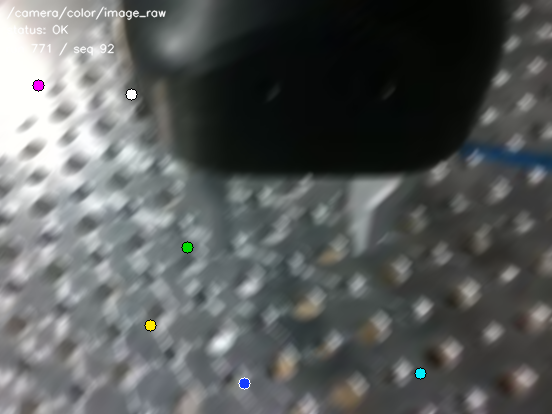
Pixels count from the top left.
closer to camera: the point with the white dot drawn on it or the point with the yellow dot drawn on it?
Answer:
the point with the yellow dot drawn on it
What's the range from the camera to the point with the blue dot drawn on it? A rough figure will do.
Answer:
roughly 15 cm
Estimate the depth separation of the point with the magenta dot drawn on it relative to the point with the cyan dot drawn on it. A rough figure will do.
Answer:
roughly 7 cm
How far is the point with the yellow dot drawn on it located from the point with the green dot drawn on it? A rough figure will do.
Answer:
roughly 3 cm
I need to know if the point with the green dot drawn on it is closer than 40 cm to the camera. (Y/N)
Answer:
Y
